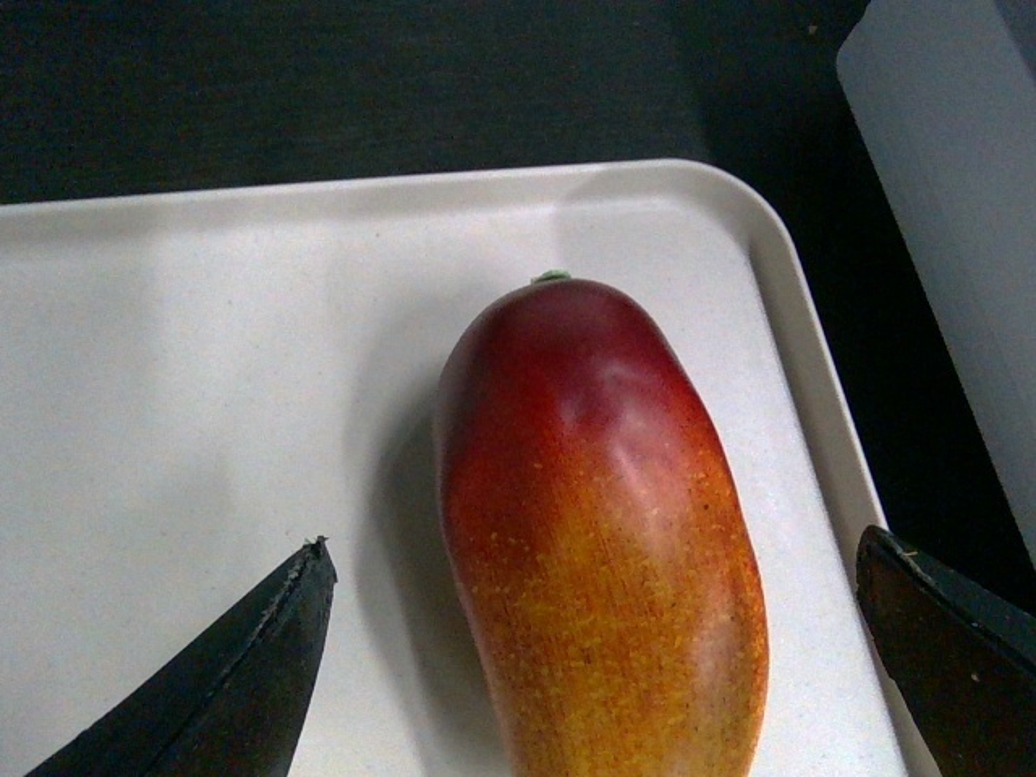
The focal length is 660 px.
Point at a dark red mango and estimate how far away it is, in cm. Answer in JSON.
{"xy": [599, 518], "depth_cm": 10.8}
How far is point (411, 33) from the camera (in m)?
0.211
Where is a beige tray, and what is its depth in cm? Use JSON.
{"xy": [193, 326], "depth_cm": 17.0}
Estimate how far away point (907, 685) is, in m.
0.088
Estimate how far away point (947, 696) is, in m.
0.081
